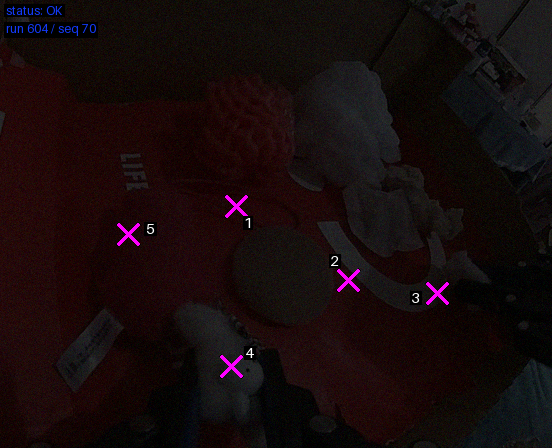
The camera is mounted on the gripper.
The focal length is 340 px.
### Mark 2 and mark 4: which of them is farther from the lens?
Mark 2

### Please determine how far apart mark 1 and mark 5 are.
About 79 mm

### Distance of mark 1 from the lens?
About 196 mm

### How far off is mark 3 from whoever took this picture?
About 234 mm

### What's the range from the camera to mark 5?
About 127 mm

